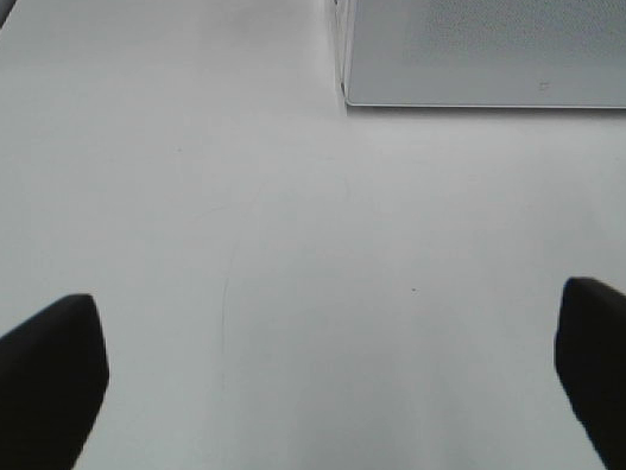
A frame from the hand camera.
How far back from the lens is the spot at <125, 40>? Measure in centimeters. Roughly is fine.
60 cm
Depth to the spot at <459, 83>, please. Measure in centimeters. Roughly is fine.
51 cm
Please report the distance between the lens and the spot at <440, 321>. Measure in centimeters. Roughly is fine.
40 cm
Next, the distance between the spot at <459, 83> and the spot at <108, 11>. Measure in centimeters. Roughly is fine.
38 cm
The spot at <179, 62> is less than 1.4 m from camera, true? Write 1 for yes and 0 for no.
1
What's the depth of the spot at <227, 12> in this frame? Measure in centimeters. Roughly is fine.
63 cm
